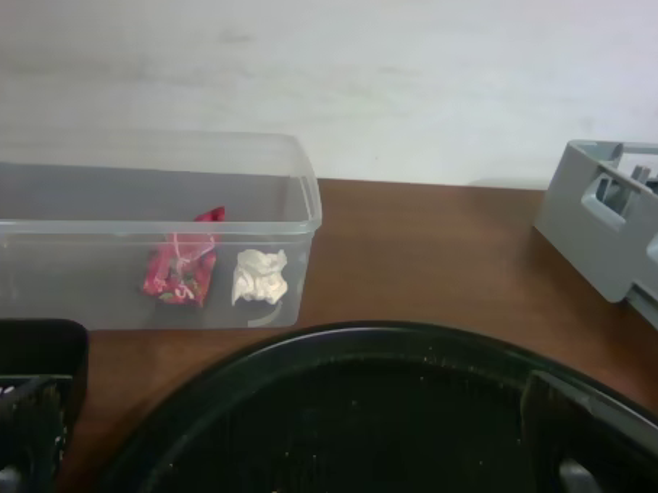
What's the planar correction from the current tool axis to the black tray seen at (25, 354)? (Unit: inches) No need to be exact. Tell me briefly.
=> Move the gripper 7 inches left and 5 inches down.
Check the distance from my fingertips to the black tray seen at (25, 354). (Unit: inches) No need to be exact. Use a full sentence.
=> The gap between the jaw tips and the black tray seen at (25, 354) is about 11 inches.
